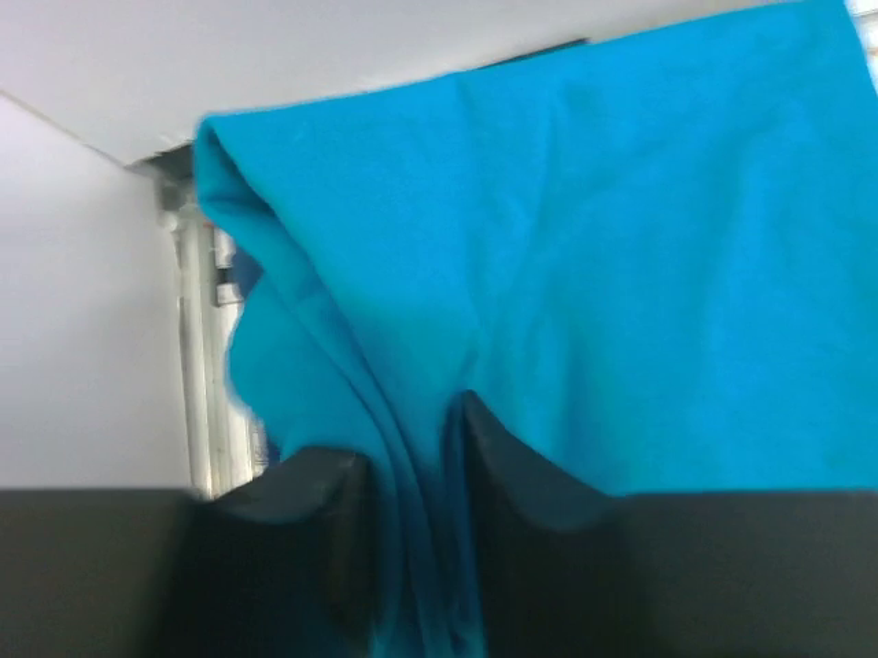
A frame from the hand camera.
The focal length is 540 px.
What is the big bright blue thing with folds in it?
A piece of cloth
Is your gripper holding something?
Yes, it is.
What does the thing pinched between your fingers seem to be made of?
Soft woven fabric
What's the straight-line gap from fingertip to the teal cloth located at column 413, row 454?
31 millimetres
